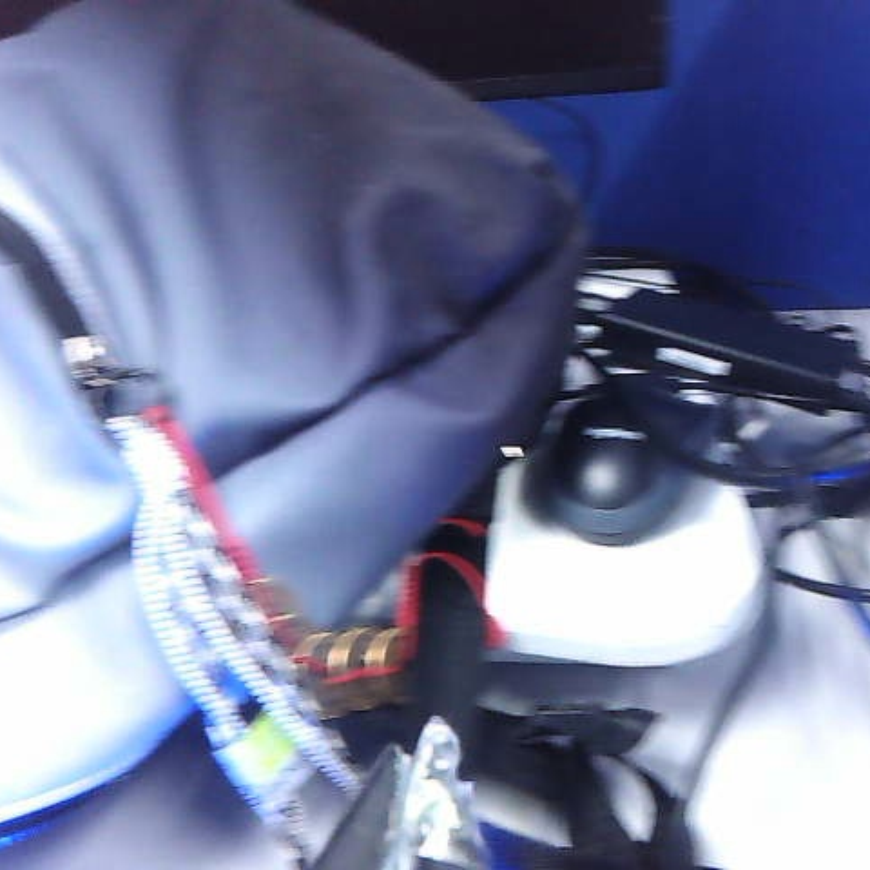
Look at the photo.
Of the dark monitor @ 499,49 and the dark mouse, the more remote from the camera is the dark monitor.
The span of the dark mouse from edge to edge is 2.1 inches.
